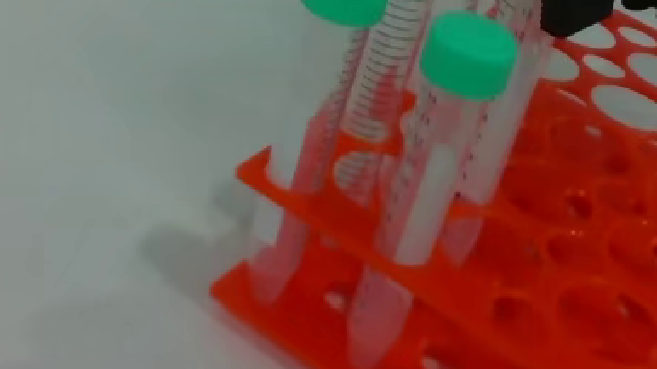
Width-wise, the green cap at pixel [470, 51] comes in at 2 cm.
